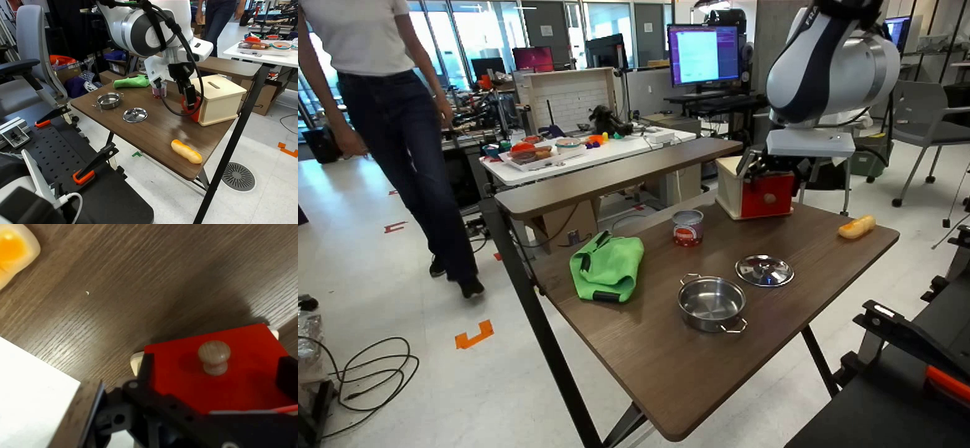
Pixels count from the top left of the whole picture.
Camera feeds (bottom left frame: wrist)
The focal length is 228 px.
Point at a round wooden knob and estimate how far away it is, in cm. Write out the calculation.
Location: (214, 353)
Opposite edges: (214, 340), (214, 376)
Size in the image = 376 − 340 = 36 px
Real size ≈ 2.8 cm
Distance = focal length × real size ÷ size in the image = 228 × 2.8 ÷ 36 = 17.7 cm
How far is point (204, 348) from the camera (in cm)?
17.6
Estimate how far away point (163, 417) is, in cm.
8.6
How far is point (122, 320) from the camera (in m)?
0.223
